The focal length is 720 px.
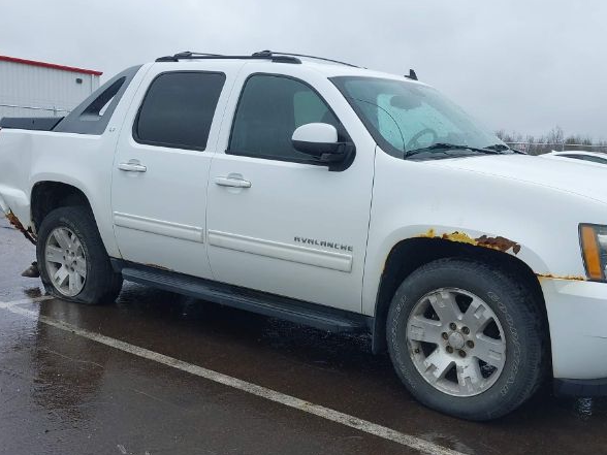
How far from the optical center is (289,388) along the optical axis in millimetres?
4342

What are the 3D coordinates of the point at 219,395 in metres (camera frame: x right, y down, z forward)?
(-0.49, 0.98, 4.20)

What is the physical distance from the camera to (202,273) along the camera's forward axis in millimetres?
5037

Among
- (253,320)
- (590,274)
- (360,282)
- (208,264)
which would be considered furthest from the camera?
(253,320)

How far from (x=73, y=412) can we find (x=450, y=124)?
2.96 metres

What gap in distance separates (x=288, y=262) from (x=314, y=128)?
88 centimetres

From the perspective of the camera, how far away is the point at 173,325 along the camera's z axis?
18.5ft

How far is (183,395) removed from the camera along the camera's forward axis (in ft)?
13.7

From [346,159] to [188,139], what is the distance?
4.47 feet

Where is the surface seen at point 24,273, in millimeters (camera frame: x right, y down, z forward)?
(-2575, 433, 6818)

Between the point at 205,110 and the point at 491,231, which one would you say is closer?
the point at 491,231

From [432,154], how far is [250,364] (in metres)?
1.82

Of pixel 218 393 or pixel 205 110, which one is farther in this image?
pixel 205 110

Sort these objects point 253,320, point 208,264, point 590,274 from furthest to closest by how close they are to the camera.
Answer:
point 253,320
point 208,264
point 590,274

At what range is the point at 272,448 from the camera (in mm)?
3516

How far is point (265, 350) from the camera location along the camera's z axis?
16.7 ft

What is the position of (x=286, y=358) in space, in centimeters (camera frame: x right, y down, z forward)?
(-12, 90, 493)

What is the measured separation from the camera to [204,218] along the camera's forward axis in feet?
16.0

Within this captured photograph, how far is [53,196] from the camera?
20.3 ft

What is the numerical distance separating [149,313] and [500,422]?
3.14m

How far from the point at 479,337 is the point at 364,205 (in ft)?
3.25

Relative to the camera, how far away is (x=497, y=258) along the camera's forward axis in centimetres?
384

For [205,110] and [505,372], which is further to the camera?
[205,110]
